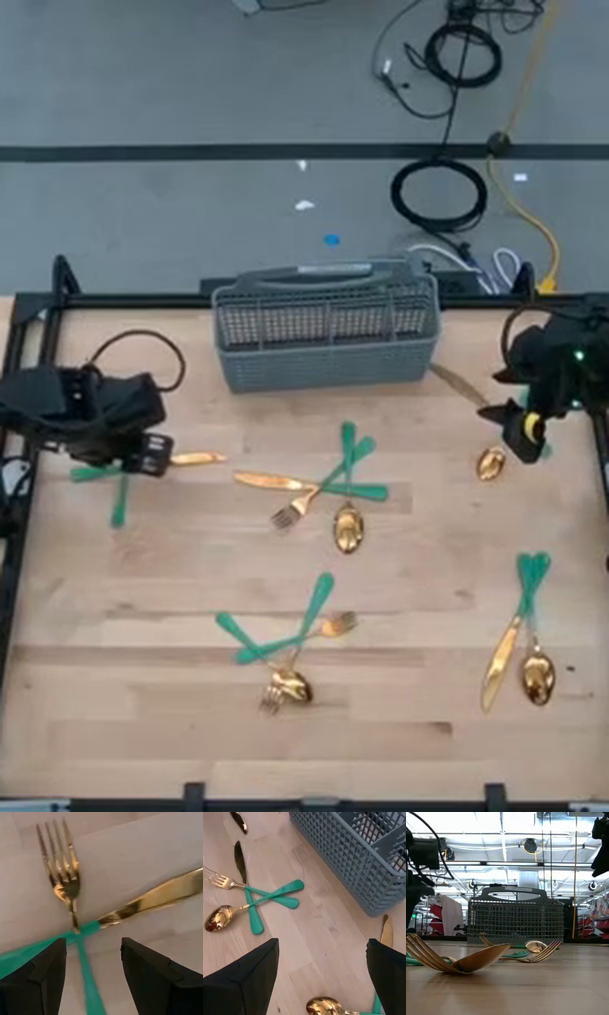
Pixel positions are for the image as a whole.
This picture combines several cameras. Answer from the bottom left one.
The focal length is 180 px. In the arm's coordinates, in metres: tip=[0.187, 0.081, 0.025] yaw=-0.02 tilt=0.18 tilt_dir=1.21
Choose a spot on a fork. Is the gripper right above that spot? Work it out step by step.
Fork: pixel (63, 863)
Going straight down, the gripper lands at: (85, 931)
Gap right in the image ≈ -0.016 m
Gap up in the image ≈ 0.052 m
Image right, in the arm's axes = (cos(yaw), sin(yaw)) = (cos(-0.02), sin(-0.02)) = (1.000, -0.020)
Image up, in the arm's axes = (-sin(yaw), cos(yaw)) = (0.020, 1.000)
Move = gap right · image right + gap up · image up = -0.016 · (1.000, -0.020) + 0.052 · (0.020, 1.000) = (-0.015, 0.052) m
Target = tip + move = (0.187, 0.081) + (-0.015, 0.052) = (0.172, 0.133) m
Length of the move = √((-0.015)² + 0.052²) = 0.054 m
Lined up (within 0.02 m)? 0.054 ≥ 0.02, so no
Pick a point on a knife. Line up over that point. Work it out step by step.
Knife: pixel (175, 886)
Going straight down, the gripper lands at: (85, 931)
Gap right in the image ≈ 0.070 m
Gap up in the image ≈ 0.035 m
Image right, in the arm's axes = (cos(yaw), sin(yaw)) = (cos(-0.02), sin(-0.02)) = (1.000, -0.020)
Image up, in the arm's axes = (-sin(yaw), cos(yaw)) = (0.020, 1.000)
Move = gap right · image right + gap up · image up = 0.070 · (1.000, -0.020) + 0.035 · (0.020, 1.000) = (0.071, 0.034) m
Target = tip + move = (0.187, 0.081) + (0.071, 0.034) = (0.258, 0.115) m
Length of the move = √(0.071² + 0.034²) = 0.079 m
Lined up before the move (within 0.02 m)? 0.079 ≥ 0.02, so no
